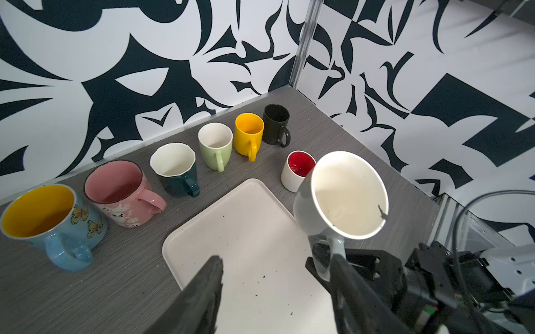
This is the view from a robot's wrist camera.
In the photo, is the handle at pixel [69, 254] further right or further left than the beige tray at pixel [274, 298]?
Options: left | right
left
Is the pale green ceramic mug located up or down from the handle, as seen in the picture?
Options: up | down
up
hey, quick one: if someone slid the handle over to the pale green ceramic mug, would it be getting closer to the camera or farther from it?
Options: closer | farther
farther
